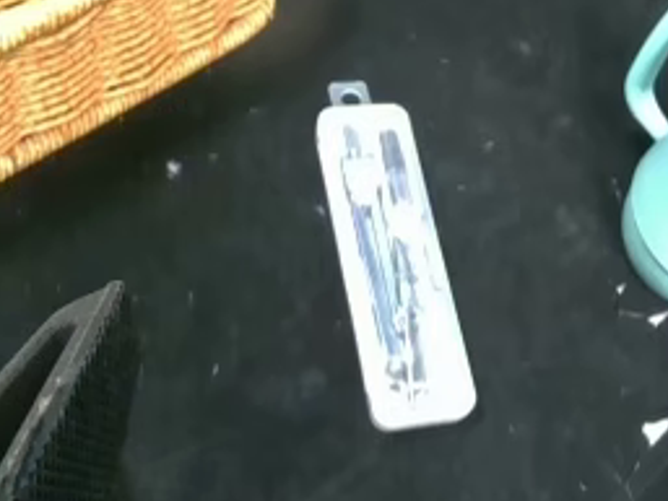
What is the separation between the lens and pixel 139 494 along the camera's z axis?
264 millimetres

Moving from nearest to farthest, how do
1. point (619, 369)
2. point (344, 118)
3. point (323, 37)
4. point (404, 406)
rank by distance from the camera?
point (404, 406), point (619, 369), point (344, 118), point (323, 37)

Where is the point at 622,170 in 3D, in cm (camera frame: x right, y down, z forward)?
(12.1, -3.3, 34.8)

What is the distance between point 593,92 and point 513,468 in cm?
17.2

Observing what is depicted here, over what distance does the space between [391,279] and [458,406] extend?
5.2 cm

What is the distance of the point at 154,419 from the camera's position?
27.6 cm

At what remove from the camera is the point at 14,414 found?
0.091 metres

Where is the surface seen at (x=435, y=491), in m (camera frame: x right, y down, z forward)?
(0.035, 0.082, 0.277)

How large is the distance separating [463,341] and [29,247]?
15.6 centimetres

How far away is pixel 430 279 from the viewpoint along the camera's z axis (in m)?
0.309

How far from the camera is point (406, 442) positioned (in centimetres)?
28.3

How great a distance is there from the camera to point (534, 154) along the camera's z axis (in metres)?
0.345

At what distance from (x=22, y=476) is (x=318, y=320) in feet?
0.722

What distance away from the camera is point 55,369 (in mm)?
96

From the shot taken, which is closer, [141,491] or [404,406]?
[141,491]

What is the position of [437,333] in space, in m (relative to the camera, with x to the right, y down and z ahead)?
(0.038, 0.030, 0.300)

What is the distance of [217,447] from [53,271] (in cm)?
8.4

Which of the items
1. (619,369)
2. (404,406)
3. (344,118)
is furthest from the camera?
(344,118)

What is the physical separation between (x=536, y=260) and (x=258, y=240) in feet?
0.350

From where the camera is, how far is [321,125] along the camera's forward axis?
33.1 cm

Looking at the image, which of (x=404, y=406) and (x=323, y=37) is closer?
(x=404, y=406)

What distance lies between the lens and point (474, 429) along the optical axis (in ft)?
0.948

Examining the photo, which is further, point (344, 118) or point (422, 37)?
point (422, 37)
